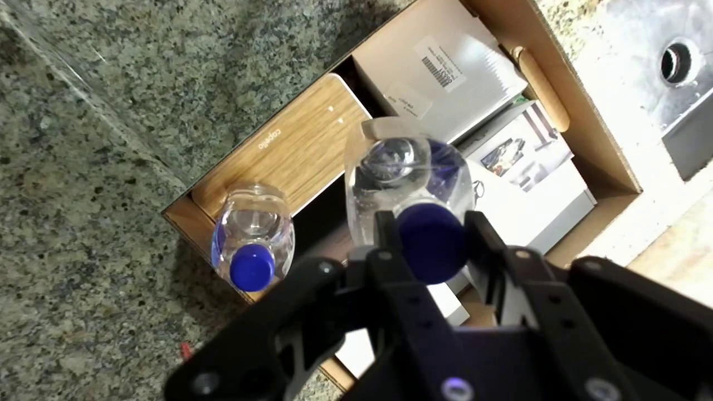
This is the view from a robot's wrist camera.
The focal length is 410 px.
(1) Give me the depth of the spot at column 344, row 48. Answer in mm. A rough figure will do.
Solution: 608
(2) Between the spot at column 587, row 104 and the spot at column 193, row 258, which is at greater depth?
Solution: spot at column 193, row 258
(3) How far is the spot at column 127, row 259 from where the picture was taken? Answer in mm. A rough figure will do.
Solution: 474
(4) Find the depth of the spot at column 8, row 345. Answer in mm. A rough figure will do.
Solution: 461
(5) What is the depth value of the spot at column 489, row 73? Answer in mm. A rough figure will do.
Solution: 444
